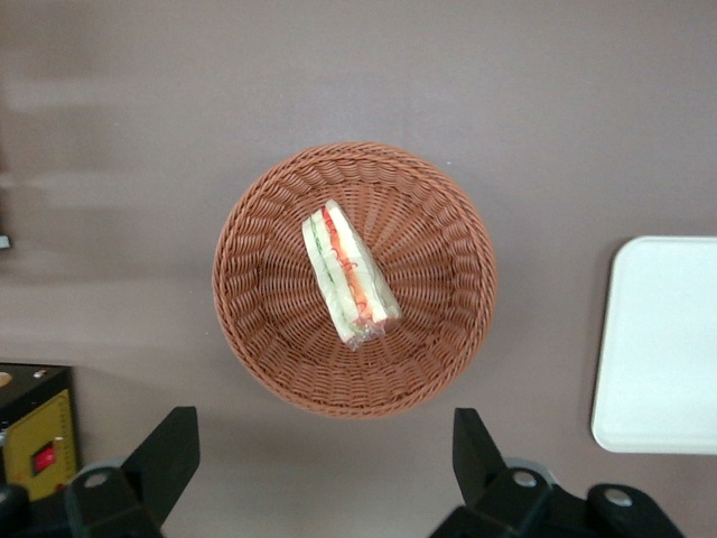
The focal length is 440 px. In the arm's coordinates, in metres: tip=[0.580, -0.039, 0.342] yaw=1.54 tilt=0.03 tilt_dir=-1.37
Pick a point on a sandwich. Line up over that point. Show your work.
Sandwich: pixel (362, 305)
Going straight down, the gripper lands at: (354, 288)
Error right in the image ~ 0.006 m
Error up in the image ~ -0.013 m
Image right, in the arm's axes = (cos(yaw), sin(yaw)) = (cos(1.54), sin(1.54)) = (0.031, 1.000)
Image up, in the arm's axes = (-sin(yaw), cos(yaw)) = (-1.000, 0.031)
Move = error right * image right + error up * image up = 0.006 * (0.031, 1.000) + (-0.013) * (-1.000, 0.031) = (0.013, 0.006) m
New position = tip + move = (0.580, -0.039) + (0.013, 0.006) = (0.593, -0.033) m
Length of the move = sqrt(0.013**2 + 0.006**2) = 0.014 m
Lined up before the move (within 0.02 m)? 0.014 < 0.02, so yes
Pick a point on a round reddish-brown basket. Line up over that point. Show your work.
Round reddish-brown basket: pixel (421, 229)
Going straight down, the gripper lands at: (354, 288)
Error right in the image ~ 0.070 m
Error up in the image ~ 0.046 m
Image right, in the arm's axes = (cos(yaw), sin(yaw)) = (cos(1.54), sin(1.54)) = (0.031, 1.000)
Image up, in the arm's axes = (-sin(yaw), cos(yaw)) = (-1.000, 0.031)
Move = error right * image right + error up * image up = 0.070 * (0.031, 1.000) + 0.046 * (-1.000, 0.031) = (-0.044, 0.071) m
New position = tip + move = (0.580, -0.039) + (-0.044, 0.071) = (0.536, 0.032) m
Length of the move = sqrt((-0.044)**2 + 0.071**2) = 0.084 m
Lined up before the move (within 0.02 m)? 0.084 >= 0.02, so no
